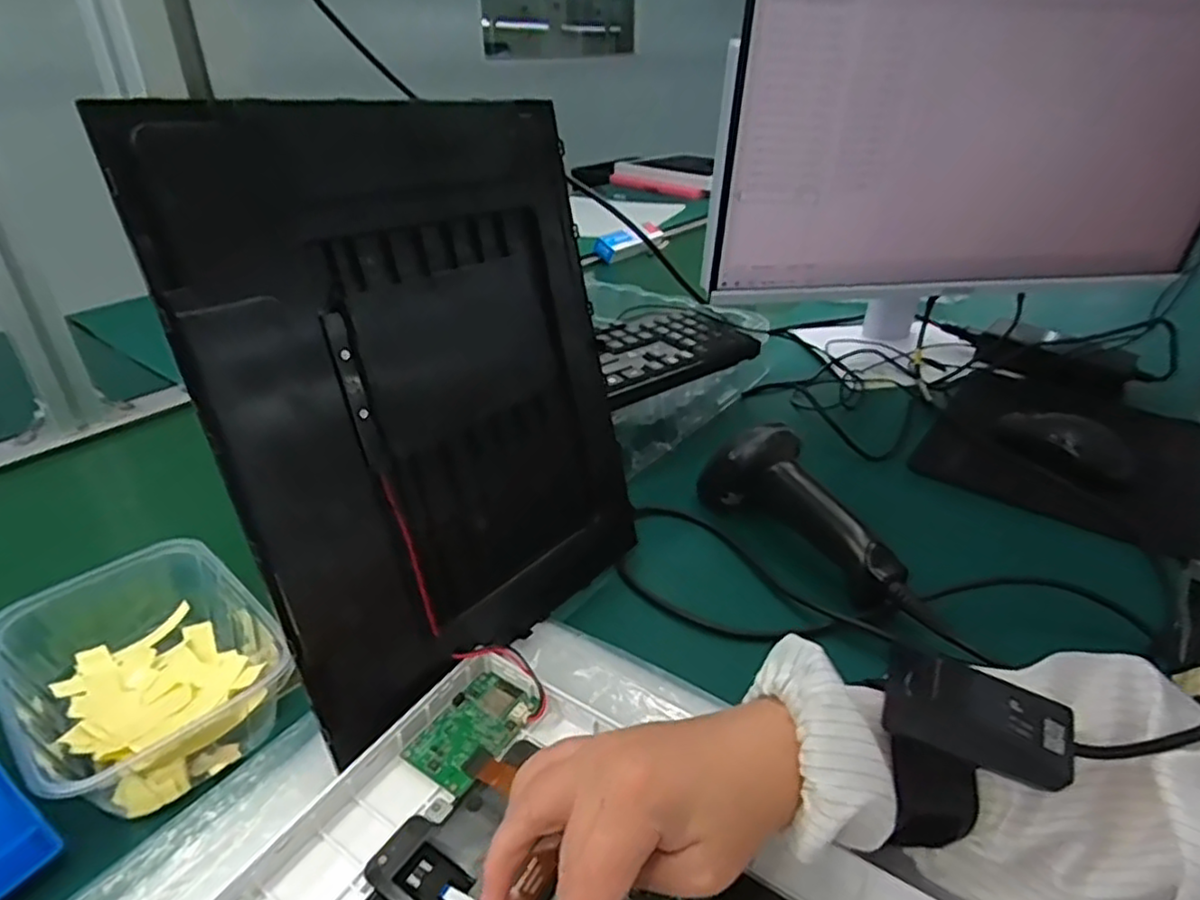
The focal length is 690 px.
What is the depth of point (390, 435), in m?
0.36
